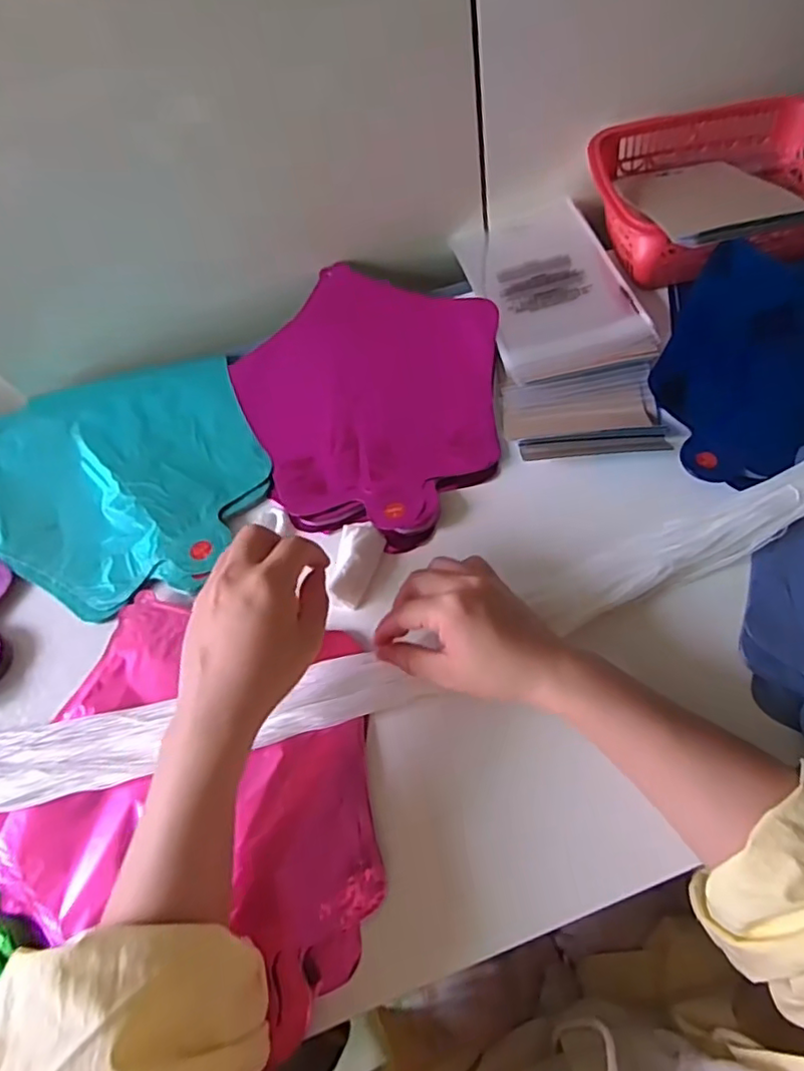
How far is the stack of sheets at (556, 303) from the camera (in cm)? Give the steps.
Edges: (532, 211), (593, 370)
Actual size ≈ 14.7 cm
Size in pixels = √((593 − 532)² + (370 − 211)²) = 170 px
Focal length ≈ 610 px
Depth = focal length × actual size ÷ size in pixels = 610 × 14.7 ÷ 170 = 52.7 cm
